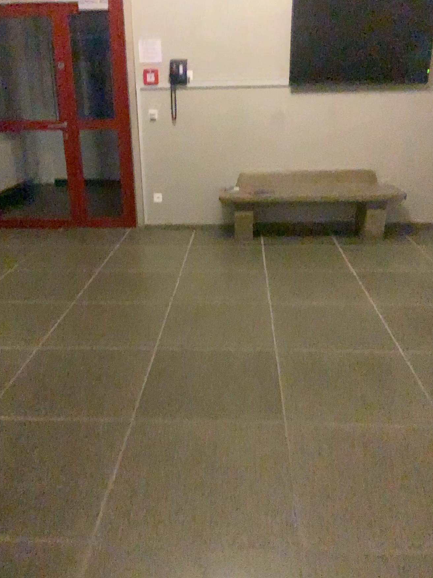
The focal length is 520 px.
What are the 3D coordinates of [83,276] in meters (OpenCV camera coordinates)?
(-1.04, -0.10, 4.08)

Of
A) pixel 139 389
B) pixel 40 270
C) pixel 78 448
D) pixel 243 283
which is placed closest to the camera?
pixel 78 448

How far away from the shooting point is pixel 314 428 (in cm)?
228

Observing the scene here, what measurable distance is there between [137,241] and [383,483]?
344 cm

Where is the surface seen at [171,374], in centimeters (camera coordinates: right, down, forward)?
(-23, 44, 273)

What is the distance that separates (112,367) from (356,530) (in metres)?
1.50

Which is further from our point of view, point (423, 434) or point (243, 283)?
point (243, 283)

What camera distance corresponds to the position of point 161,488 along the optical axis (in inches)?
77.2

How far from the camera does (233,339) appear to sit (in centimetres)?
308

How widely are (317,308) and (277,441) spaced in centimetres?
143

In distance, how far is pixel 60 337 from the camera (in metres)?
3.12

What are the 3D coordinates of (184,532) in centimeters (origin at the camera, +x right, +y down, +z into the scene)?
(-11, 81, 177)

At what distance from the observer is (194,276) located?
4.05 meters

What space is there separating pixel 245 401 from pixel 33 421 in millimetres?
965

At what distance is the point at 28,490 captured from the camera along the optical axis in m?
1.96

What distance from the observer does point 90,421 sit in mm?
2344

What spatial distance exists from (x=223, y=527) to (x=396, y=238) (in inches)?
147

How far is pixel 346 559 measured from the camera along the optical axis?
1.66 metres

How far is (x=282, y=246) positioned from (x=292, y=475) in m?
2.92

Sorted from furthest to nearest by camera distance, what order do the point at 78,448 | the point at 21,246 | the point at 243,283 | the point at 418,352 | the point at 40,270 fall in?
the point at 21,246
the point at 40,270
the point at 243,283
the point at 418,352
the point at 78,448

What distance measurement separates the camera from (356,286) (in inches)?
150

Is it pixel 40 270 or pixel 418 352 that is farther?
pixel 40 270

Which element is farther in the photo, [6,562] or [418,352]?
[418,352]
